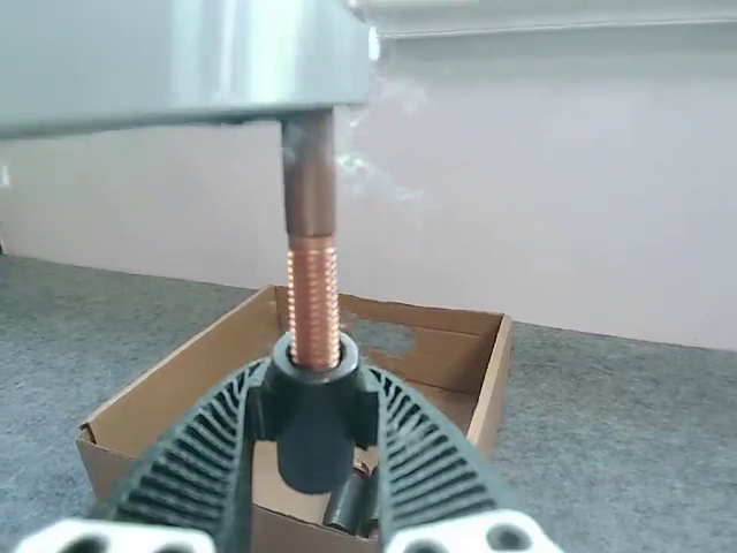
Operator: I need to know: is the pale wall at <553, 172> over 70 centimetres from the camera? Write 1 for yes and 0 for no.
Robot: 0
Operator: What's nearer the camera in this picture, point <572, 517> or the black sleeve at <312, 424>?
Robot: The black sleeve at <312, 424> sits closer.
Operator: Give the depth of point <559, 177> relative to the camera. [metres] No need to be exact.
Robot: 0.41 metres, roughly.
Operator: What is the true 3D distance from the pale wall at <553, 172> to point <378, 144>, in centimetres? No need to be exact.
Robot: They're about 15 centimetres apart.
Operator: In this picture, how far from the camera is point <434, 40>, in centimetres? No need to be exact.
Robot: The camera is 40 centimetres from point <434, 40>.
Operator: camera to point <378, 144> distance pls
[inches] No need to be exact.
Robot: Estimated at 18 inches.
